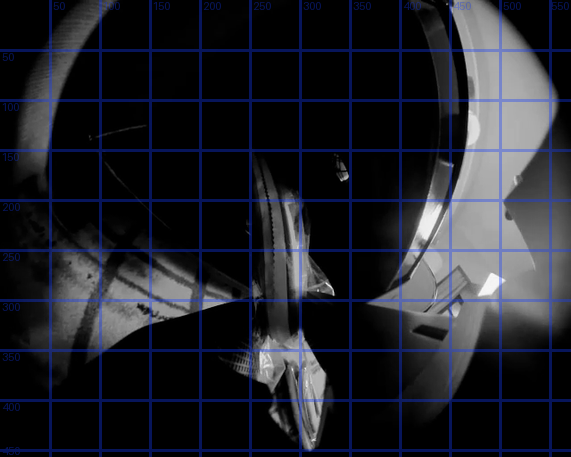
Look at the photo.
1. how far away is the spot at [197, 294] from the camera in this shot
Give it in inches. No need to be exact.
7 inches
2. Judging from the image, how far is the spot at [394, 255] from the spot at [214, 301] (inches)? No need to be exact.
12 inches
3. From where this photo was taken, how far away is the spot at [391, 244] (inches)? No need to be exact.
6 inches
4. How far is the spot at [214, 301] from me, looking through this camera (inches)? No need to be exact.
8 inches
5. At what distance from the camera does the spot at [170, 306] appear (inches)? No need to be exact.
5 inches
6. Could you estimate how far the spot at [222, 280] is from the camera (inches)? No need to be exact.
9 inches
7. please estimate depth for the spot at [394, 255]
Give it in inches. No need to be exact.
6 inches
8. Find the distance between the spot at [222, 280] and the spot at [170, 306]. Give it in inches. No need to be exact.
4 inches
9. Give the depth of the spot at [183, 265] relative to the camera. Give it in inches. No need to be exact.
7 inches
